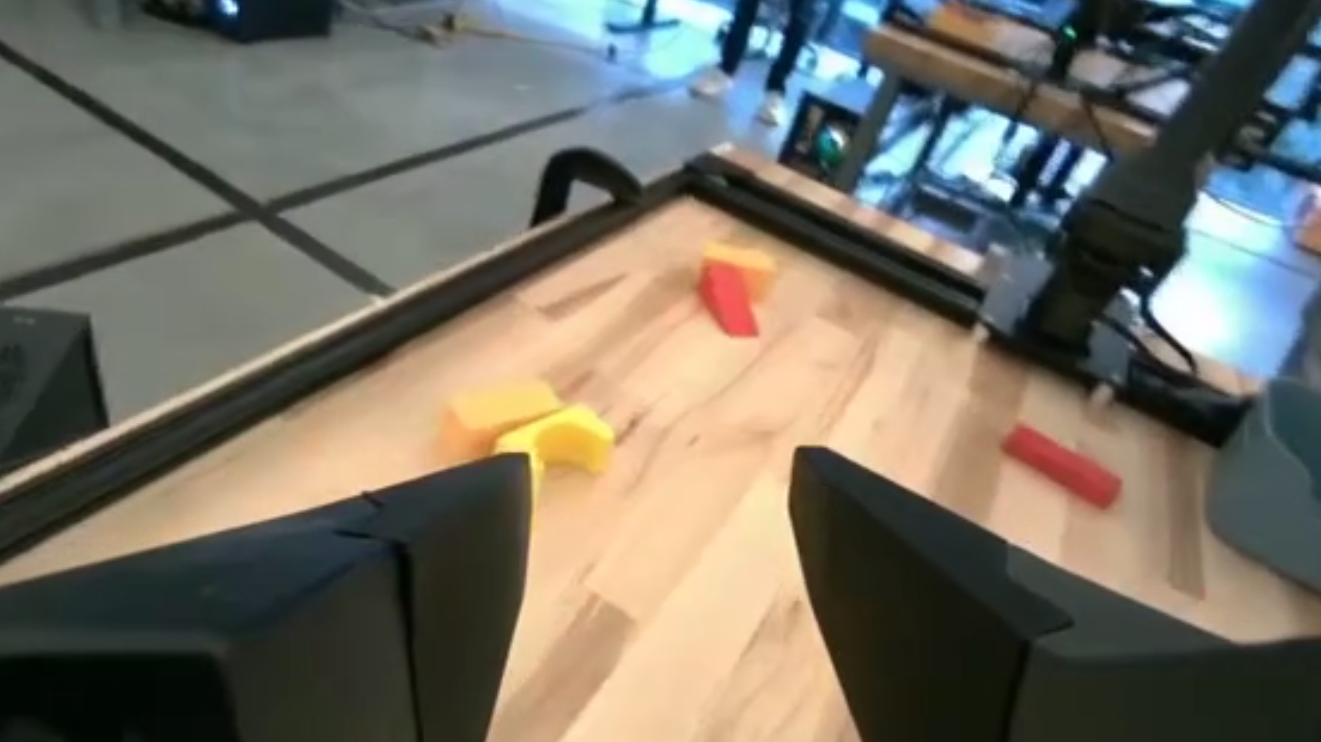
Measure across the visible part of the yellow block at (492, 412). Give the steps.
Actual size ≈ 6.8 cm
Endpoints: (443, 444), (542, 381)
Size in the image = √((542 - 443)² + (444 - 381)²) = 117 px
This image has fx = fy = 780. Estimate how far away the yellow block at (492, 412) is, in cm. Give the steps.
Distance from the camera = focal length · actual size / size in the image = 780 · 6.8 / 117 = 45.3 cm
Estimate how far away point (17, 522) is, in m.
0.333
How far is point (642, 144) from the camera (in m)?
3.350
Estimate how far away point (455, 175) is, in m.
2.713
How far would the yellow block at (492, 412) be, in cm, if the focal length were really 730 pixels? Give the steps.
Distance from the camera = focal length · actual size / size in the image = 730 · 6.8 / 117 = 42.4 cm
